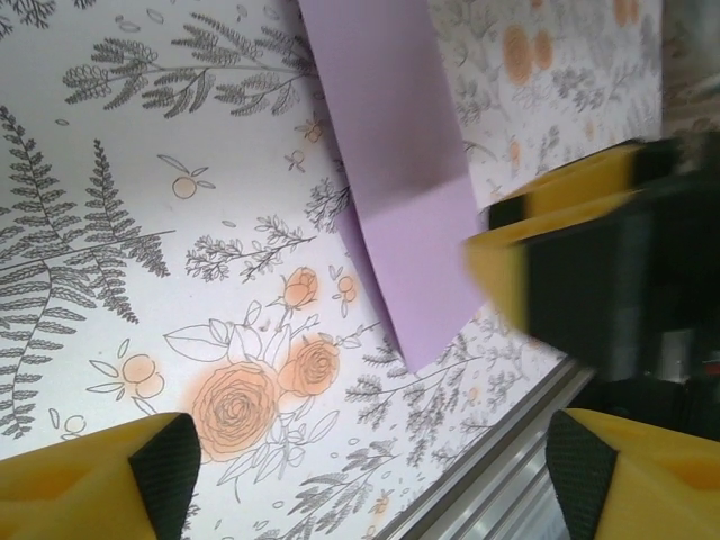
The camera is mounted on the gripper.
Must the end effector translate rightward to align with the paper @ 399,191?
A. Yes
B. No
A. Yes

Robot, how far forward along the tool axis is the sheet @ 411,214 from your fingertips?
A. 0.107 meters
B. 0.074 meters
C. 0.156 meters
C. 0.156 meters

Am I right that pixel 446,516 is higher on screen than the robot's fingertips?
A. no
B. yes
A. no

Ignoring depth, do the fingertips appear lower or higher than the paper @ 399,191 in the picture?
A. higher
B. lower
B. lower

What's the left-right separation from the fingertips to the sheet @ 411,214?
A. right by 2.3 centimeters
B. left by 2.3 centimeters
A. right by 2.3 centimeters

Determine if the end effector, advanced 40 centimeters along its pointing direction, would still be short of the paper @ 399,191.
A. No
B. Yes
A. No

